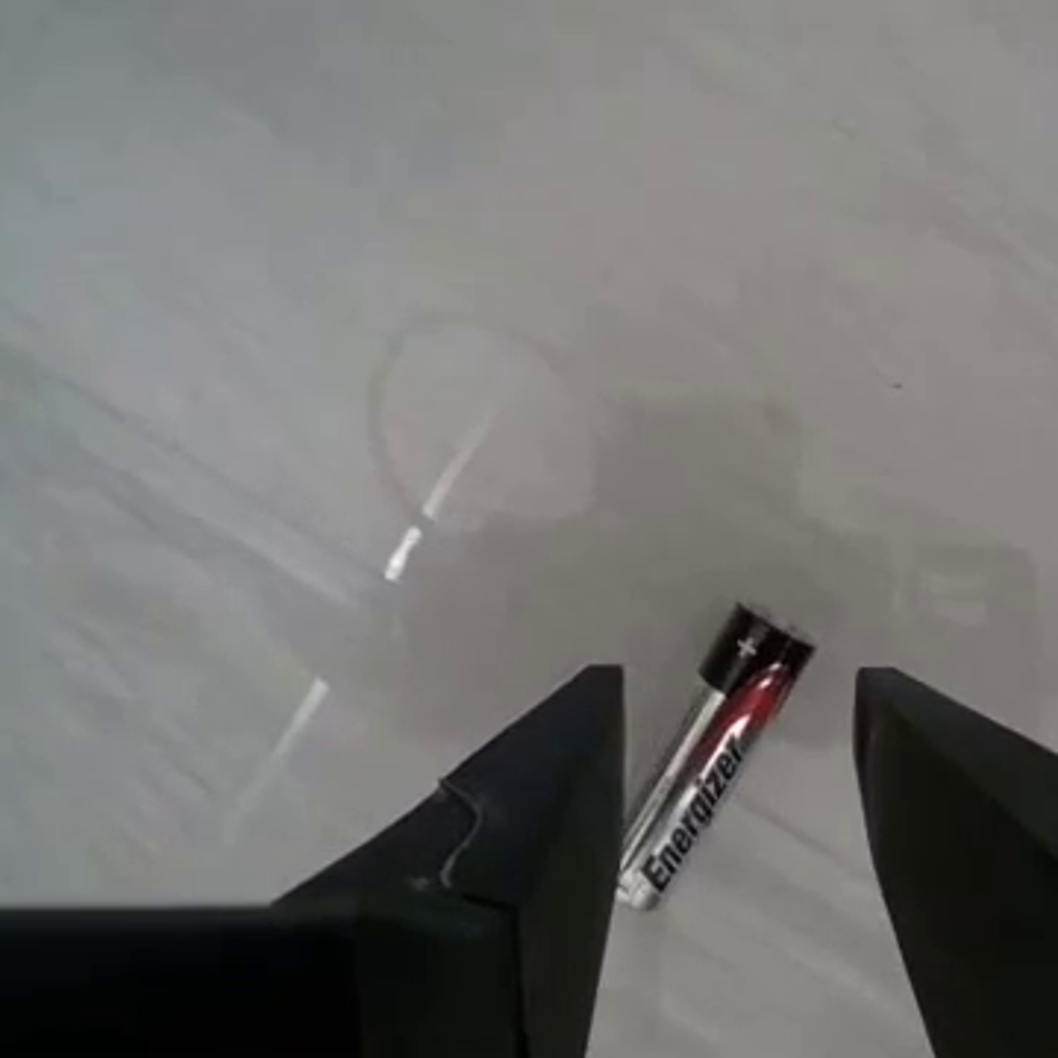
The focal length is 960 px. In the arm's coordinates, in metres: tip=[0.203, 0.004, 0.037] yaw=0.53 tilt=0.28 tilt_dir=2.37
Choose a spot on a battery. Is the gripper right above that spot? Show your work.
Battery: at (756, 656)
Where the gripper would land: (736, 627)
Offset right in the picture ≈ 0.003 m
Offset up in the picture ≈ -0.004 m
Picture right, in the arm's axes = (cos(yaw), sin(yaw)) = (cos(0.53), sin(0.53)) = (0.863, 0.506)
Picture up, in the arm's axes = (-sin(yaw), cos(yaw)) = (-0.506, 0.863)
Move = offset right × picture right + offset up × picture up = 0.003 × (0.863, 0.506) + (-0.004) × (-0.506, 0.863) = (0.005, -0.002) m
Goal = tip + move = (0.203, 0.004) + (0.005, -0.002) = (0.208, 0.002) m
Distance to move = √(0.005² + (-0.002)²) = 0.005 m
Lined up (within 0.02 m)? 0.005 < 0.02, so yes
